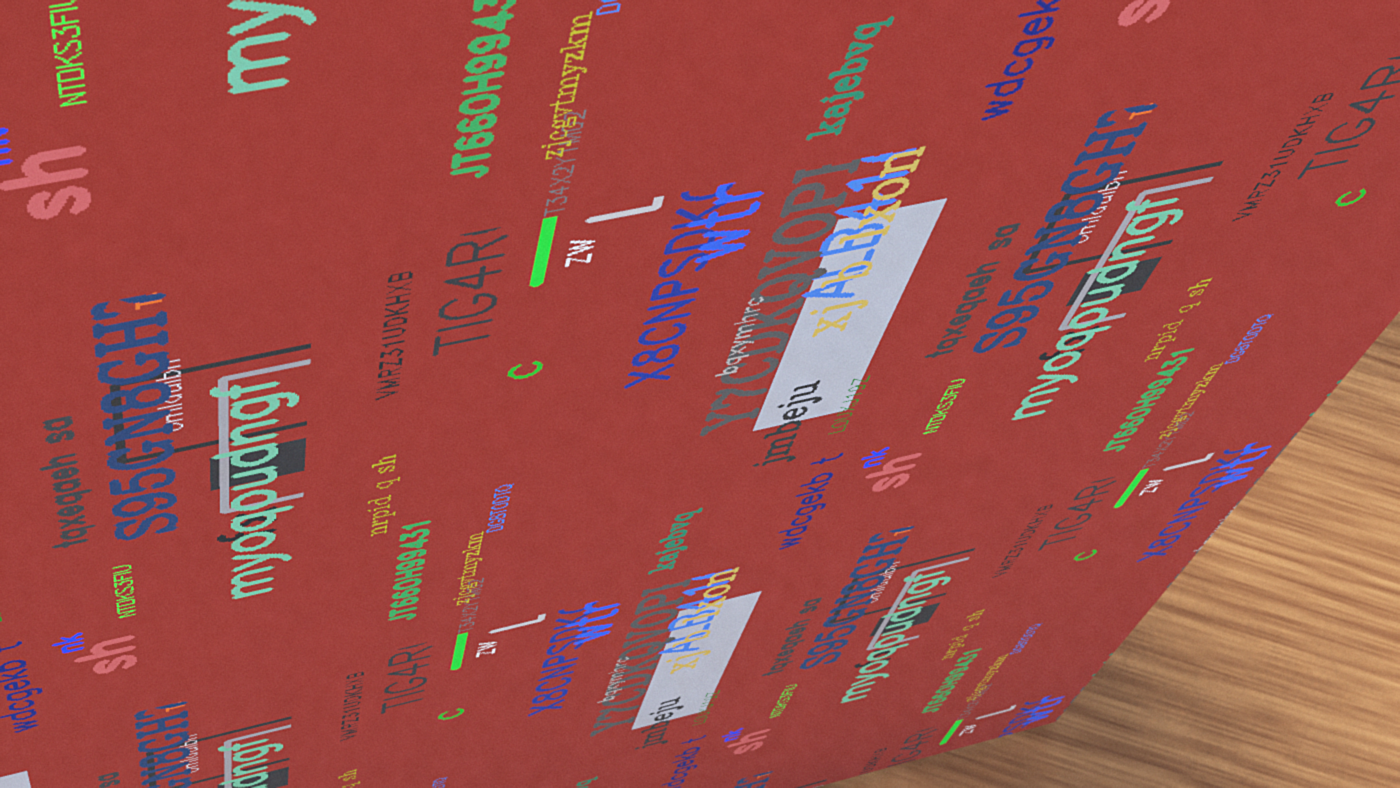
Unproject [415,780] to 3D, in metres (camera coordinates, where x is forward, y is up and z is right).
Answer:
(0.342, -0.056, -0.041)

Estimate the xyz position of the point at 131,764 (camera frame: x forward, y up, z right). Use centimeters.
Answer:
(30.0, -4.7, -7.2)

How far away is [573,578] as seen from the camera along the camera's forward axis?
0.293 m

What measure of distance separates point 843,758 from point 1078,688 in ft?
0.144

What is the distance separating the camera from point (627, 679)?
333 mm

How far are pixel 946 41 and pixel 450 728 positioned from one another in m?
0.152

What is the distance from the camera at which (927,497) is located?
308 mm

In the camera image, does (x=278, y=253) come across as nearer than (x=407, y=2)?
No

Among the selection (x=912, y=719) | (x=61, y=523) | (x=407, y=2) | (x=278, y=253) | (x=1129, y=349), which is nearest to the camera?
(x=407, y=2)

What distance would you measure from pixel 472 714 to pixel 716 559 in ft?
0.151

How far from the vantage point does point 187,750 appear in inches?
11.89

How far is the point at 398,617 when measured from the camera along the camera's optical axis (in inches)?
11.24

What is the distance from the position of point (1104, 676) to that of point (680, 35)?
0.268 metres

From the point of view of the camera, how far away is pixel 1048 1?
0.208 metres

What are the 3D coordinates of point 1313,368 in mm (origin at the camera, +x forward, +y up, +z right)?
(312, 3, 80)

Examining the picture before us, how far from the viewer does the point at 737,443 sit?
27.2 cm

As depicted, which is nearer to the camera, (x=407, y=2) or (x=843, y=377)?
(x=407, y=2)

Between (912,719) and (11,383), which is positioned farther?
(912,719)

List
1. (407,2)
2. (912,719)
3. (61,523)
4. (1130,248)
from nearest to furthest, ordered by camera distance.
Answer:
(407,2), (61,523), (1130,248), (912,719)

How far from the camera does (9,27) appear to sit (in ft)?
0.545

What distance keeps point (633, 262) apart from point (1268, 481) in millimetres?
267

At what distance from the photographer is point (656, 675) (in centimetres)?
33.6

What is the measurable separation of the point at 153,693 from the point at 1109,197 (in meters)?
0.126
